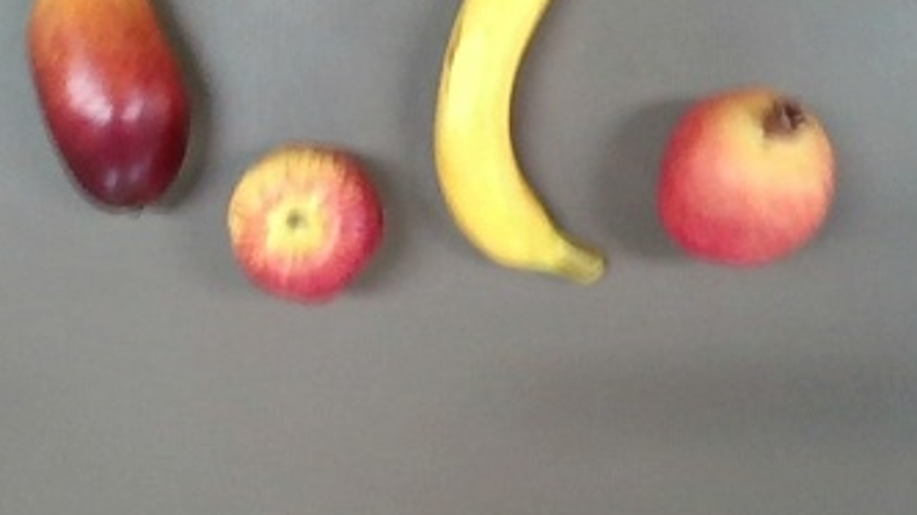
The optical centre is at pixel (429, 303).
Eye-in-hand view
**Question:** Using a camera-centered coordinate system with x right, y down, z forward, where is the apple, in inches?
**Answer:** (-2.2, -1.4, 18.8)

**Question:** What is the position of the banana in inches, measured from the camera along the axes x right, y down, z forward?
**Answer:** (1.4, -3.9, 19.3)

